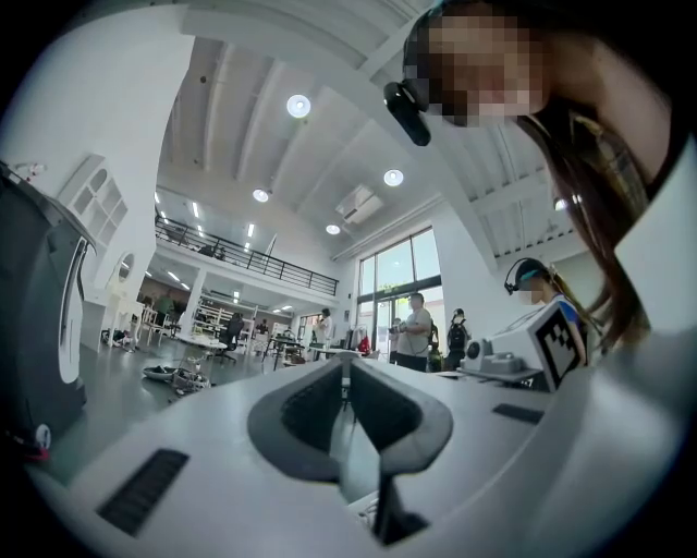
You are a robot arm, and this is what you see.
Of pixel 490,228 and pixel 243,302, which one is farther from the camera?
Farther: pixel 243,302
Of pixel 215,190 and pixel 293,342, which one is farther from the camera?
Farther: pixel 215,190
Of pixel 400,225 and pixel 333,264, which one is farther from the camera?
Farther: pixel 333,264
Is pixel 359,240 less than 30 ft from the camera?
yes
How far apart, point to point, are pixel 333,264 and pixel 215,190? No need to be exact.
Roughly 19 ft in a straight line.
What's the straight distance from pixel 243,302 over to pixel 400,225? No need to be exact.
Straight line: 22 ft.
